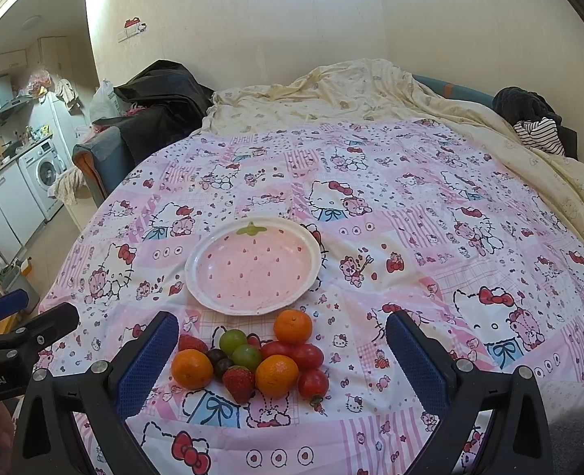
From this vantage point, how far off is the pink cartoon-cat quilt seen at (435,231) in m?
0.36 metres.
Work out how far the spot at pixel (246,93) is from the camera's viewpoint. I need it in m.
1.38 metres.
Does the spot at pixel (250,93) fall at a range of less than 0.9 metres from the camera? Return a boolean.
False
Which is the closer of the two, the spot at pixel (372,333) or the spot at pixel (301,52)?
The spot at pixel (372,333).
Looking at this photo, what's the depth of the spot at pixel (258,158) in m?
0.65 metres.
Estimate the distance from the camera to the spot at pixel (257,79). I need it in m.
1.43 metres.
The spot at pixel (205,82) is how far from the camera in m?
1.37 metres.
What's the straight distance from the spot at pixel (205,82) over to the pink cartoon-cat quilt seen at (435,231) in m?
1.64 metres.
